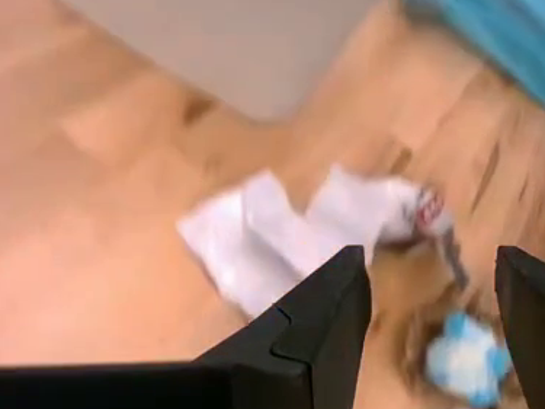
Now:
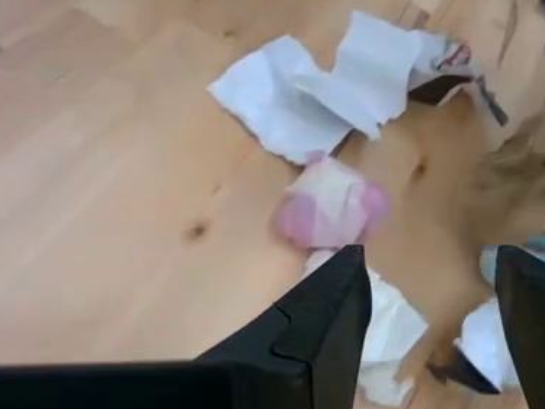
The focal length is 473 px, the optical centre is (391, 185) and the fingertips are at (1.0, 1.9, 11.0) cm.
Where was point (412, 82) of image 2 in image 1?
[382, 233]
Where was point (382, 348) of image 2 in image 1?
out of view
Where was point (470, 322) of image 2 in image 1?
out of view
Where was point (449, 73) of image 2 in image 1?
[420, 225]
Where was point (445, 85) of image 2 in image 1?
[414, 236]
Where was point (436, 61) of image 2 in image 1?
[408, 211]
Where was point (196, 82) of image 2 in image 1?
[166, 217]
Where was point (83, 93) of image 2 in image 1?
[46, 224]
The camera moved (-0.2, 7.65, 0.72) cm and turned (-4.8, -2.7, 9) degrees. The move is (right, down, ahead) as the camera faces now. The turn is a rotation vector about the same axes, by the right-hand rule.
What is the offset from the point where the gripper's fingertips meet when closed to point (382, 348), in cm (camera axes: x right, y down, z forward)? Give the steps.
Same point in image 1: out of view, so can't triangulate
Depth by eye ≈ 22.8 cm
Right of the camera = (x - centre x) * depth / focal length = (382 - 391) * 22.8 / 473 = -0.4 cm
Down from the camera = (y - centre y) * depth / focal length = (348 - 185) * 22.8 / 473 = 7.9 cm
Offset = (right, down, depth) - fingertips = (-0.4, 7.9, 22.8) - (1.0, 1.9, 11.0) = (-1.4, 6.0, 11.8) cm
Between the fingers? no
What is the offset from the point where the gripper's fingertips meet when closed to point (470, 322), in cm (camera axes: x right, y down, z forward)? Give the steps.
Same point in image 1: out of view, so can't triangulate
Depth by eye ≈ 25.0 cm
Right of the camera = (x - centre x) * depth / focal length = (470 - 391) * 25.0 / 473 = 4.2 cm
Down from the camera = (y - centre y) * depth / focal length = (322 - 185) * 25.0 / 473 = 7.2 cm
Offset = (right, down, depth) - fingertips = (4.2, 7.2, 25.0) - (1.0, 1.9, 11.0) = (3.2, 5.3, 14.0) cm
Between the fingers? no
